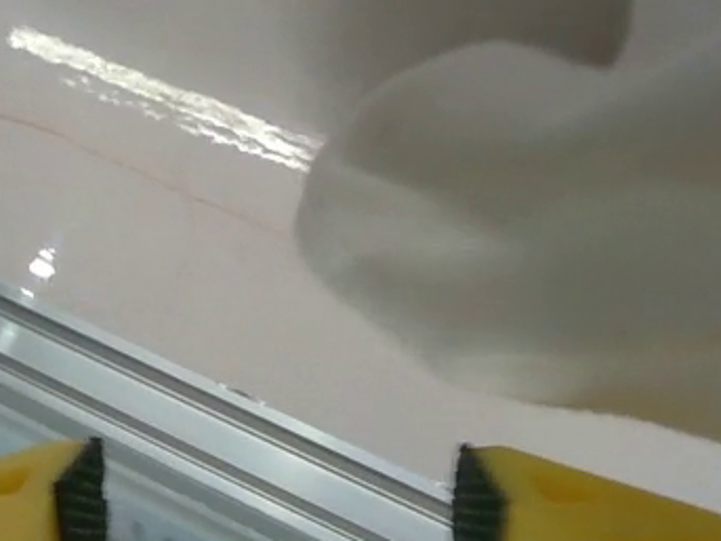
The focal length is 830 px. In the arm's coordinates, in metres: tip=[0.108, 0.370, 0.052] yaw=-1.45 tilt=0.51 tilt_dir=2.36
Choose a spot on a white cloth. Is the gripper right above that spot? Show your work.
White cloth: at (690, 236)
Spot straight below the gripper: (375, 278)
Error right in the picture ~ 0.035 m
Error up in the picture ~ 0.021 m
Picture right, in the arm's axes = (cos(yaw), sin(yaw)) = (cos(-1.45), sin(-1.45)) = (0.121, -0.993)
Picture up, in the arm's axes = (-sin(yaw), cos(yaw)) = (0.993, 0.121)
Move = error right * picture right + error up * picture up = 0.035 * (0.121, -0.993) + 0.021 * (0.993, 0.121) = (0.025, -0.032) m
Goal = tip + move = (0.108, 0.370) + (0.025, -0.032) = (0.133, 0.338) m
Distance to move = sqrt(0.025**2 + (-0.032)**2) = 0.041 m
Lined up (within 0.02 m)? 0.041 >= 0.02, so no
